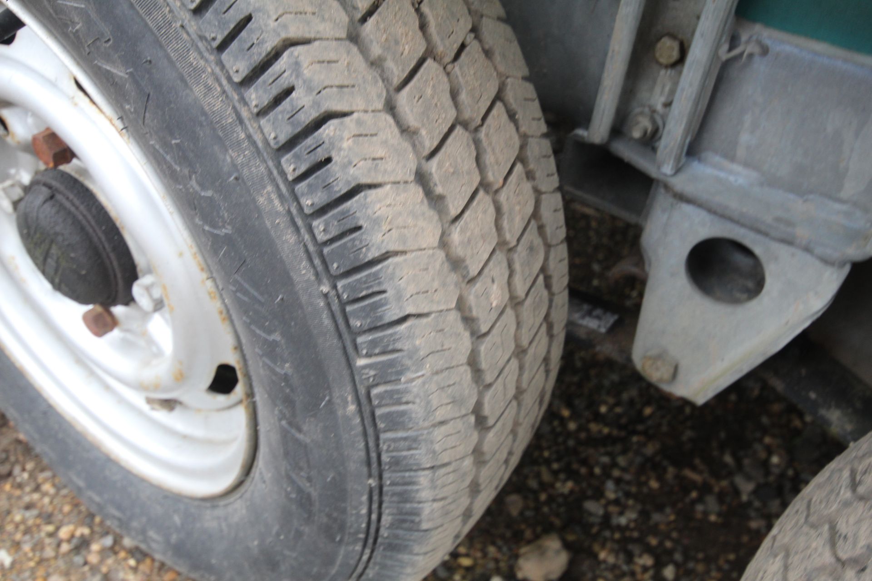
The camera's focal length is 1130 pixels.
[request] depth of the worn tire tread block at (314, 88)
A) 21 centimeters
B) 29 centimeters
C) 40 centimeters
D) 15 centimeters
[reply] C) 40 centimeters
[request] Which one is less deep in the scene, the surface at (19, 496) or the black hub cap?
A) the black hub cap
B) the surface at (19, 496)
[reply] A) the black hub cap
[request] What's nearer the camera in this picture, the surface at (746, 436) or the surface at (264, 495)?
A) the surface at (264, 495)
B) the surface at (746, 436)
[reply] A) the surface at (264, 495)
